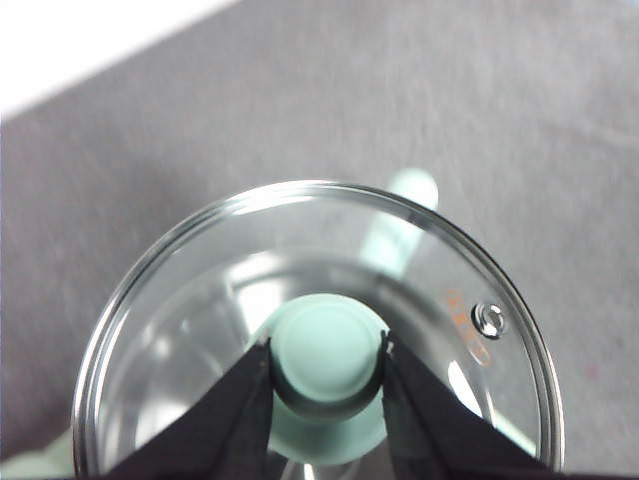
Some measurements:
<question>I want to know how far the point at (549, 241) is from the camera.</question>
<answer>I'd estimate 0.398 m.</answer>
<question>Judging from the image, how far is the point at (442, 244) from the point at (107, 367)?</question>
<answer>Roughly 0.127 m.</answer>
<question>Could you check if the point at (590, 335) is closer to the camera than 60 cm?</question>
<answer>Yes.</answer>
